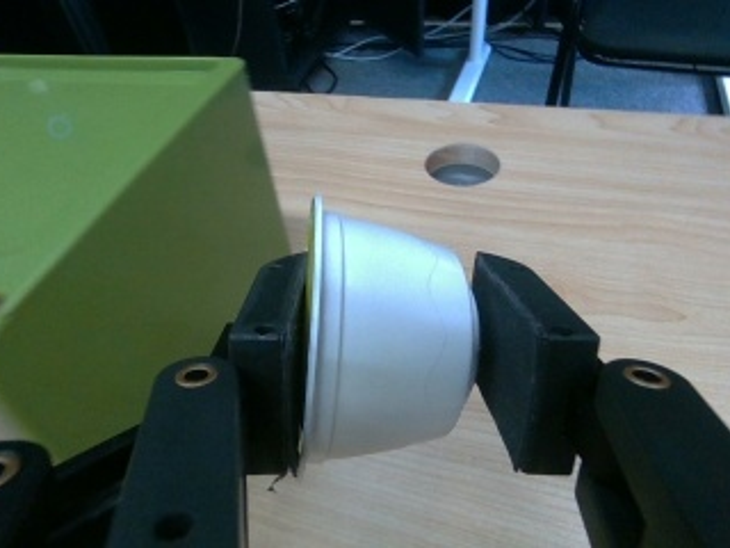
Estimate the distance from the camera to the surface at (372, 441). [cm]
9 cm
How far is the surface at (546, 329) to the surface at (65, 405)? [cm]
11 cm
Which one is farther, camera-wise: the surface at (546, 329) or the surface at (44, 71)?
the surface at (44, 71)
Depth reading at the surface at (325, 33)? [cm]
176 cm
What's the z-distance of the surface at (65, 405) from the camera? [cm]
12 cm
